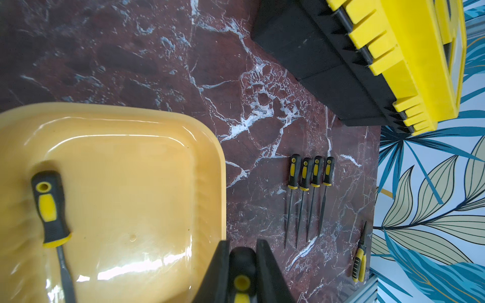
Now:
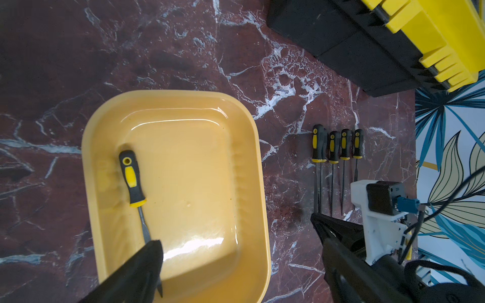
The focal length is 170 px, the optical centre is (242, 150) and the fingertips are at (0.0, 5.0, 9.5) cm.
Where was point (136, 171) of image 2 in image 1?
[57, 199]
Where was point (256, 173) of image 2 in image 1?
[218, 204]
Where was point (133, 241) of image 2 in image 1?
[45, 291]
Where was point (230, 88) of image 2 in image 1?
[201, 101]
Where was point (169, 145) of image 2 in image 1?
[113, 165]
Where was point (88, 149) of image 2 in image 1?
out of view
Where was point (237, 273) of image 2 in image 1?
out of view
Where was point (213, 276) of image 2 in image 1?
out of view
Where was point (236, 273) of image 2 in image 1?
out of view
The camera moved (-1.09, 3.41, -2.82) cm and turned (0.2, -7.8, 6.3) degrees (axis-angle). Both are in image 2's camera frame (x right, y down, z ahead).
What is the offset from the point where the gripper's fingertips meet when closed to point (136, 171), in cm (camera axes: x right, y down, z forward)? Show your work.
Same point in image 1: (57, 199)
Lens distortion: small
With the camera's turn undone = (57, 199) rotated by (-0.2, 7.8, -6.3) degrees = (106, 210)
Shift in y = 210 − 171 = 39 px
Pixels from centre = 210 − 150 = 60 px
Depth = (focal length × move down − pixels from centre × move ahead) / shift = (170 × 3.41 − 60 × (-2.82)) / 39 = (579.7 − (-169.2)) / 39 = 748.9 / 39 = 19.2 cm
Right of the camera ≈ -12.0 cm
Down from the camera ≈ 2.2 cm
From the fingertips = (right, down, depth) − fingertips = (-12.0, 2.2, 19.2) − (0.0, 5.0, 9.5) = (-12.0, -2.8, 9.7) cm
Between the fingers? no
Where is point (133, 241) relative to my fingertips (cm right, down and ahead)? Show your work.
Same point in image 1: (45, 291)
Lens distortion: small
With the camera's turn undone = (45, 291) rotated by (-0.2, 7.8, -6.3) degrees = (105, 291)
Shift in y = 291 − 241 = 50 px
Pixels from centre = 291 − 150 = 141 px
Depth = (focal length × move down − pixels from centre × move ahead) / shift = (170 × 3.41 − 141 × (-2.82)) / 50 = (579.7 − (-397.62)) / 50 = 977.32 / 50 = 19.5 cm
Right of the camera ≈ -12.4 cm
Down from the camera ≈ 9.8 cm
From the fingertips = (right, down, depth) − fingertips = (-12.4, 9.8, 19.5) − (0.0, 5.0, 9.5) = (-12.4, 4.8, 10.0) cm
Between the fingers? no
